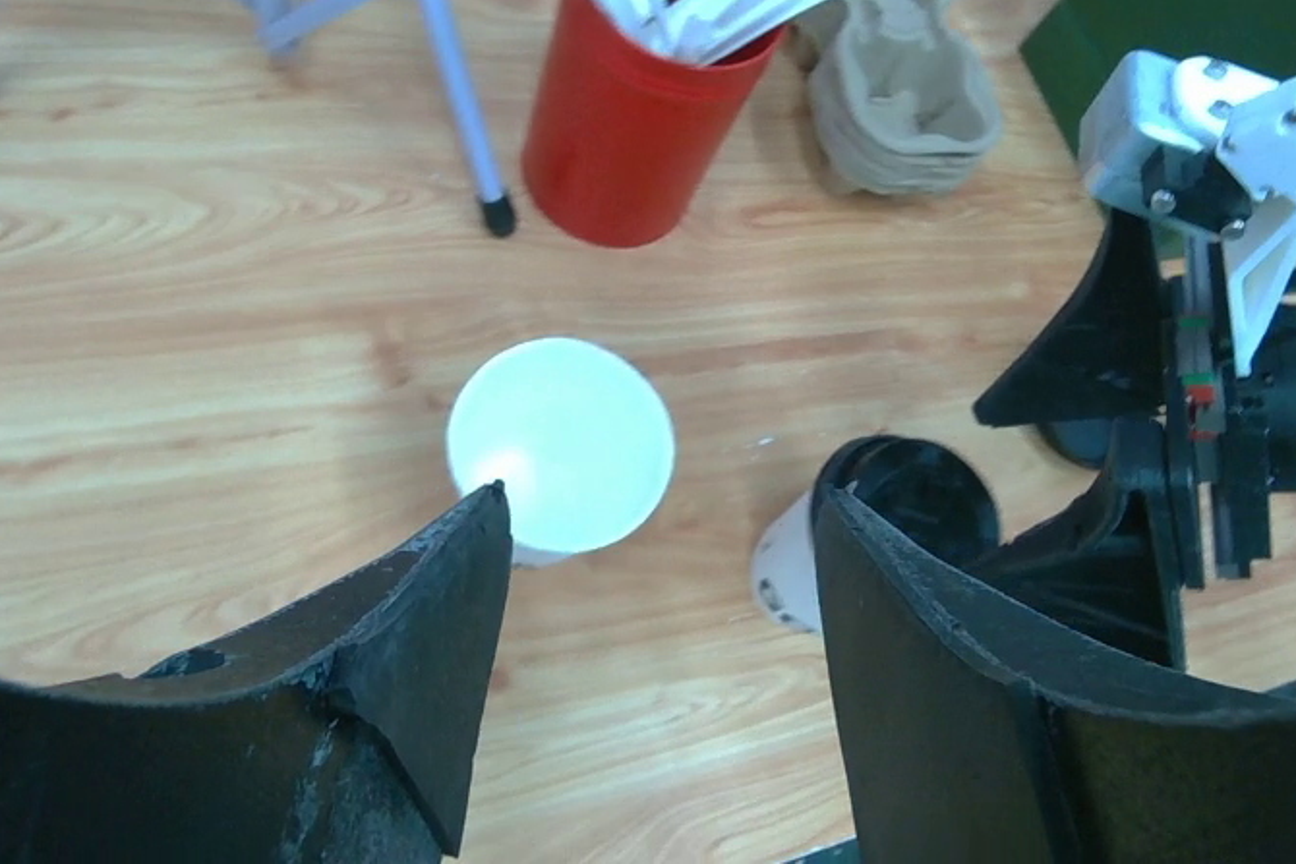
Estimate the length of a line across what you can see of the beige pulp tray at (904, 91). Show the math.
Real span ≈ 11.3 cm
Edge pixels: (808, 102), (972, 50)
Apparent span = √((972 - 808)² + (102 - 50)²) = 172 px
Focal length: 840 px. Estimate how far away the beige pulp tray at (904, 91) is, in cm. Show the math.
Depth = focal length × real span / apparent span = 840 × 11.3 / 172 = 55.2 cm
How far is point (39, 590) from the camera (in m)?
0.352
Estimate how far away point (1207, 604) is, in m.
0.540
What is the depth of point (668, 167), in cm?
43.4
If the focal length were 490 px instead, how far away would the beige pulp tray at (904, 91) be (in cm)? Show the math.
Depth = focal length × real span / apparent span = 490 × 11.3 / 172 = 32.2 cm
